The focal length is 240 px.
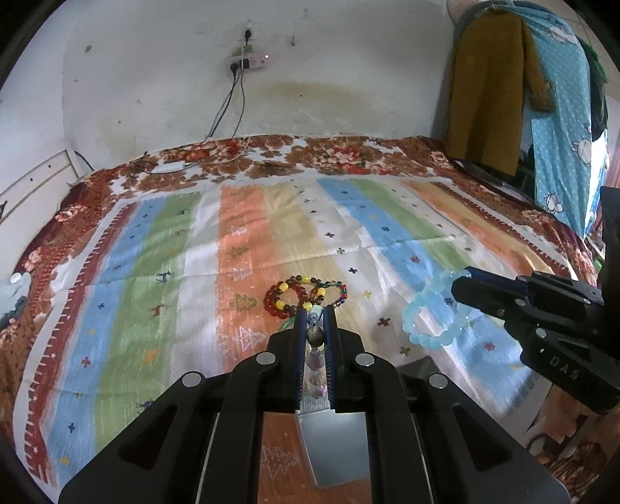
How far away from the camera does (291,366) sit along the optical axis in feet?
0.255

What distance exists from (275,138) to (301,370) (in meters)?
1.077

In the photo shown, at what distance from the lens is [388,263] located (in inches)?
17.37

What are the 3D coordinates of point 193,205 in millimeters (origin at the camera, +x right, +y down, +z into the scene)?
(-336, -141, 590)

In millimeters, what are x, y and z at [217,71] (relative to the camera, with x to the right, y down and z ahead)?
(-421, -800, 736)

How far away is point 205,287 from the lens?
0.362 meters

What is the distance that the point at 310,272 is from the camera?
16.17 inches

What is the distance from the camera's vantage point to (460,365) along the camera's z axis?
259 millimetres

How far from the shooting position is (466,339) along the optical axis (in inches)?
11.75

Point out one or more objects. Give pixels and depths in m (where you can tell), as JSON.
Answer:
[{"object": "red-and-yellow bracelet", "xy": [285, 297]}, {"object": "open metal tin", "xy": [333, 438], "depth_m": 0.192}, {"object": "floral bedspread", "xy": [337, 155], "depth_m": 0.962}, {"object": "power strip", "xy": [248, 62], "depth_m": 0.714}, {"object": "pastel bead bracelet", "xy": [315, 365]}, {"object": "striped cloth", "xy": [155, 271], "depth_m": 0.374}]

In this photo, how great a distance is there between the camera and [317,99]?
957 mm

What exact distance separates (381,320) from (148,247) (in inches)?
19.15

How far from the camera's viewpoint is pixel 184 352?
25.7cm

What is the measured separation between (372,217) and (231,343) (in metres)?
0.446

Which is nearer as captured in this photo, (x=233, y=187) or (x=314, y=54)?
(x=233, y=187)

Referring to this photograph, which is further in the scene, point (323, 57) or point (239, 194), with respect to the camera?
point (323, 57)

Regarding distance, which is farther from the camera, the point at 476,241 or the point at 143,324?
the point at 476,241

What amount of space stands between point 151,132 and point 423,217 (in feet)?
3.817
